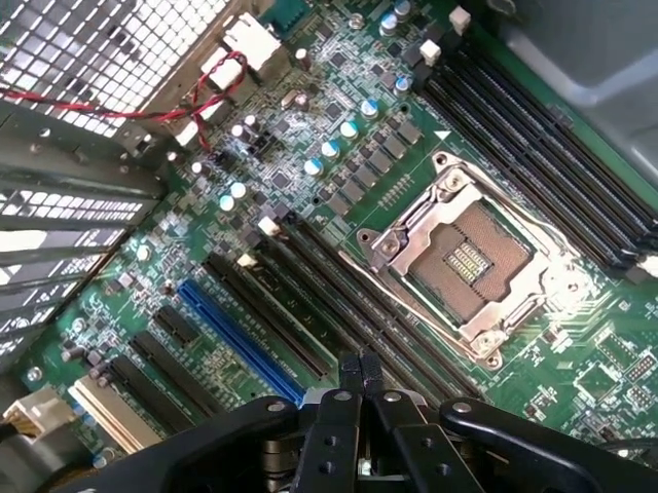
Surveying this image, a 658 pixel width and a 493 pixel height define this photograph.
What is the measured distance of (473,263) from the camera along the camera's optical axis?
209 millimetres

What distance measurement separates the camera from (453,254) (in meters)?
0.209

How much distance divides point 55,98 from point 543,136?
0.211 meters

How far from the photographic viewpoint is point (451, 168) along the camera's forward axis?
0.203 m

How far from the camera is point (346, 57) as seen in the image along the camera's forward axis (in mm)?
211

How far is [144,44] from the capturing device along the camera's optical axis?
157mm

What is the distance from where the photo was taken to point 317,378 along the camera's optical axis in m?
0.211

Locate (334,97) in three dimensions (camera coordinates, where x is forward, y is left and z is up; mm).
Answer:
(213, -3, 81)

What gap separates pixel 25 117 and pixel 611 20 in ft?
0.709

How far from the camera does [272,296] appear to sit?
214 millimetres

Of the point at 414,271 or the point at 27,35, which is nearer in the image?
the point at 27,35

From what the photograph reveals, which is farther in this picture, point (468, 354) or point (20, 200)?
point (468, 354)

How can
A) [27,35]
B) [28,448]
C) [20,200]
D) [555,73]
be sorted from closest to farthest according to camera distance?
[27,35] → [20,200] → [555,73] → [28,448]

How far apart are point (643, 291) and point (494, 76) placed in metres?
0.132

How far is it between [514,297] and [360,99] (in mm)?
129

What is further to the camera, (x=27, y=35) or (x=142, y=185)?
(x=142, y=185)

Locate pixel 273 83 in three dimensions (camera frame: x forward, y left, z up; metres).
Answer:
(0.215, 0.029, 0.089)

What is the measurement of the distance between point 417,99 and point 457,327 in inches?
4.71

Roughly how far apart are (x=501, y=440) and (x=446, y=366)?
4.74 inches

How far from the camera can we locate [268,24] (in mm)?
206

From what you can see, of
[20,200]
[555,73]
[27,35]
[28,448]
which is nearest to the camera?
[27,35]

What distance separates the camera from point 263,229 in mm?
200

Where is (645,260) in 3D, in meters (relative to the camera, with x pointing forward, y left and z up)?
(0.189, -0.150, -0.004)
